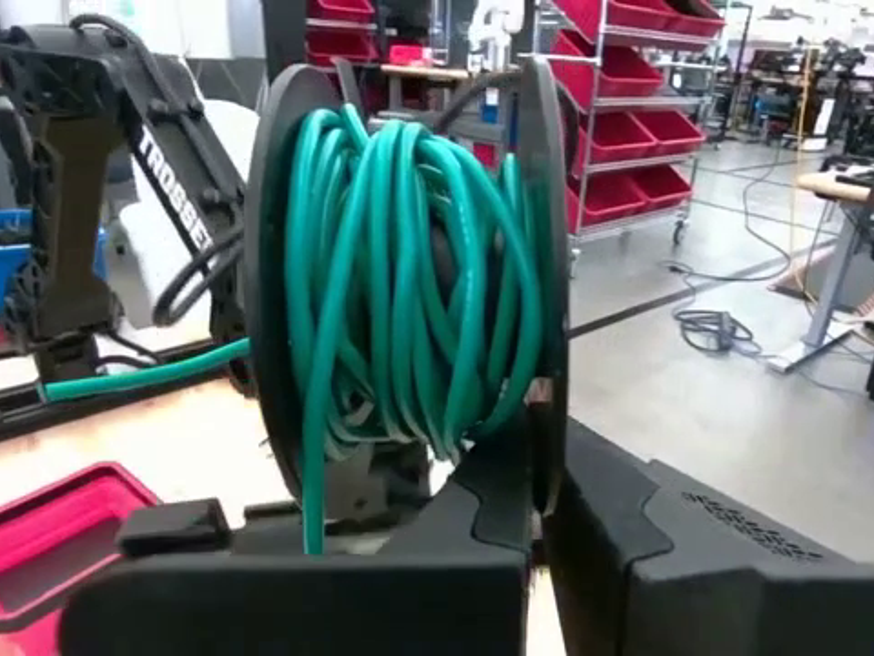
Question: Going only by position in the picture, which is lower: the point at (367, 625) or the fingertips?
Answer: the point at (367, 625)

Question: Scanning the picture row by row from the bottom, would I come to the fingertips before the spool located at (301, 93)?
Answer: yes

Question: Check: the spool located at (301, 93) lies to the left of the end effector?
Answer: yes

